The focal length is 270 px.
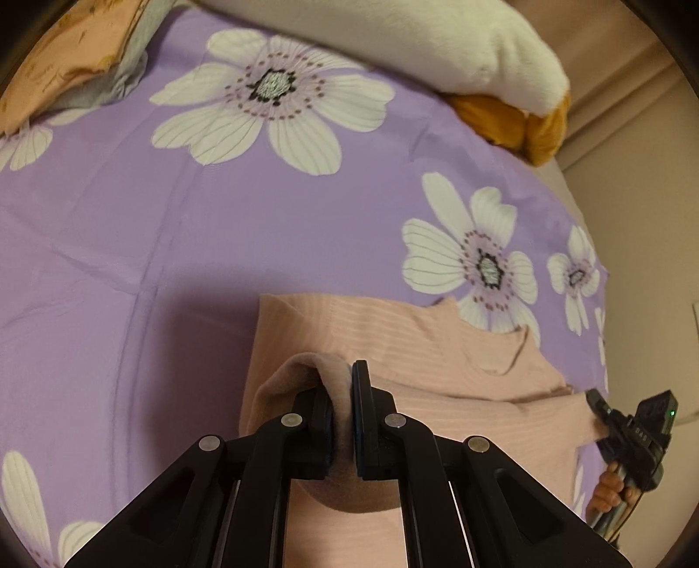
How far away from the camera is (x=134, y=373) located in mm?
103

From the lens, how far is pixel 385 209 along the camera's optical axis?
8.71 inches

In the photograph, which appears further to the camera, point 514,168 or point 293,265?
point 514,168

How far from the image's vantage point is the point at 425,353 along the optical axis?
0.597ft

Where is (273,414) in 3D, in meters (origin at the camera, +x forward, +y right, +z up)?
(0.108, -0.033, -0.051)

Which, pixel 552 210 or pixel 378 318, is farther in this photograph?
pixel 552 210

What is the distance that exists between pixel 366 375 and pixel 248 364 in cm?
6.7

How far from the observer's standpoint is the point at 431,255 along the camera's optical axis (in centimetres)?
22.7

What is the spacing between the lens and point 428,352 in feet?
0.600

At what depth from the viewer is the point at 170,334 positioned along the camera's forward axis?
0.119 metres

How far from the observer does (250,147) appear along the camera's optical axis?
0.597 feet

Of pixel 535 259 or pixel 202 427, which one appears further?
pixel 535 259

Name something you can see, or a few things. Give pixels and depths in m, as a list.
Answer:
- pink ribbed garment (437,350): 0.187 m
- purple flowered bedsheet (175,227): 0.137 m

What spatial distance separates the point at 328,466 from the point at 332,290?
118mm

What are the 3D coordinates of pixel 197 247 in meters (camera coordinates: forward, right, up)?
(0.140, -0.090, 0.031)

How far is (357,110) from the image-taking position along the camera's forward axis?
0.227m

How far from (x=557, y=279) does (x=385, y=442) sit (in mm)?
469

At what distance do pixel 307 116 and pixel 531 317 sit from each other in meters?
0.344
